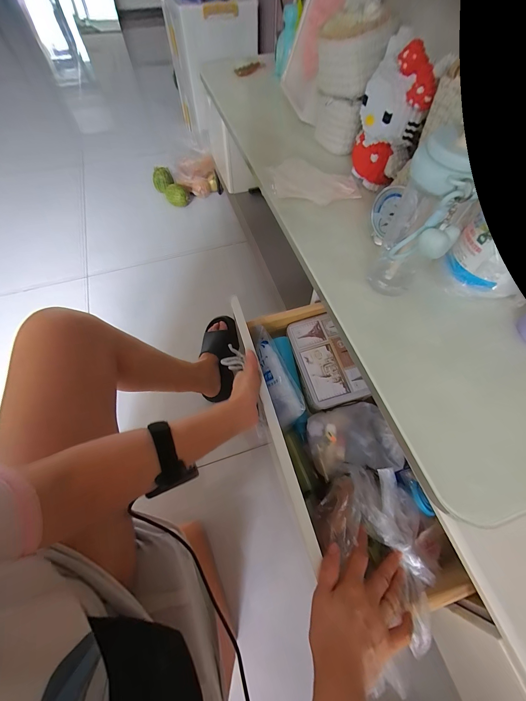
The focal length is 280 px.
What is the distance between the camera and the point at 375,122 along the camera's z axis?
499mm

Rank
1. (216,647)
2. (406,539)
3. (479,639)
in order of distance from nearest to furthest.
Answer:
(406,539), (216,647), (479,639)

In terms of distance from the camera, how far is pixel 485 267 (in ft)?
1.320

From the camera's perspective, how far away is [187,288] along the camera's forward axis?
1.142 metres

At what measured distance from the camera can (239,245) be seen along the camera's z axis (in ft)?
3.639

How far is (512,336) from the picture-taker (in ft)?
1.420

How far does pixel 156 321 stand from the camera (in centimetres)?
117.3

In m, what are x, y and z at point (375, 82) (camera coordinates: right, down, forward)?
(0.196, -0.469, 0.482)

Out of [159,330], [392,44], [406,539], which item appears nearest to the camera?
[406,539]

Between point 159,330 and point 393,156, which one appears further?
point 159,330

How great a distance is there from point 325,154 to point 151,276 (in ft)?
2.501

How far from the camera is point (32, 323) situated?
1.256 feet

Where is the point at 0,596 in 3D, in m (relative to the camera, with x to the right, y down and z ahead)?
(-0.184, 0.173, 0.194)

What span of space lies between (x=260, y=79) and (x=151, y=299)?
2.800 ft

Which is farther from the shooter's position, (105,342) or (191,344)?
(191,344)

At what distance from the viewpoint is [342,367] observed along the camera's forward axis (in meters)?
0.529

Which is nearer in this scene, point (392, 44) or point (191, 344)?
point (392, 44)

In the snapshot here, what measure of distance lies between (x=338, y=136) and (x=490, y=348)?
1.833 ft

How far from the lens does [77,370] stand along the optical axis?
0.416m

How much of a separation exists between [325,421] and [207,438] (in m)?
0.235

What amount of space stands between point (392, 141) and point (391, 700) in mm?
1065

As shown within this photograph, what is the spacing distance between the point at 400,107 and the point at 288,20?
1.882ft

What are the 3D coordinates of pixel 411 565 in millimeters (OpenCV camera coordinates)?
(201, 290, 372)
